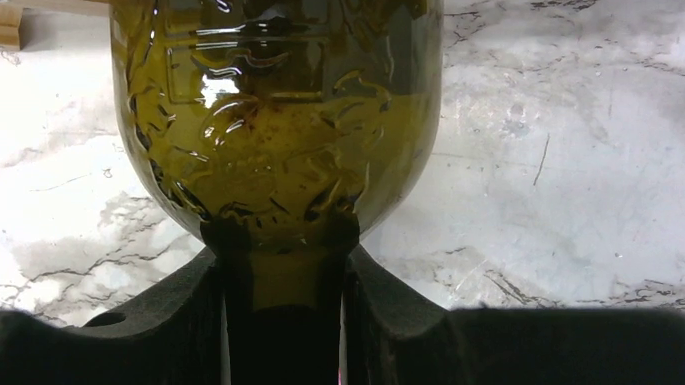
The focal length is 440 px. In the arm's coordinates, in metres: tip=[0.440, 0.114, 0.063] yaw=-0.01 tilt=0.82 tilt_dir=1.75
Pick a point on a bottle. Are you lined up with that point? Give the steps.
Bottle: pixel (277, 30)
Going straight down, the gripper lands at: (290, 235)
Error right in the image: about 0.013 m, ignoring height (the point only appears left of the landing spot because of the viewpoint)
Error up in the image: about 0.053 m
Image right, in the arm's axes = (cos(yaw), sin(yaw)) = (cos(-0.01), sin(-0.01)) = (1.000, -0.010)
Image up, in the arm's axes = (-sin(yaw), cos(yaw)) = (0.010, 1.000)
Move = error right * image right + error up * image up = 0.013 * (1.000, -0.010) + 0.053 * (0.010, 1.000) = (0.014, 0.053) m
Target = tip + move = (0.440, 0.114) + (0.014, 0.053) = (0.454, 0.167) m
Length of the move = sqrt(0.014^2 + 0.053^2) = 0.055 m
Lined up (within 0.02 m)? 0.055 >= 0.02, so no
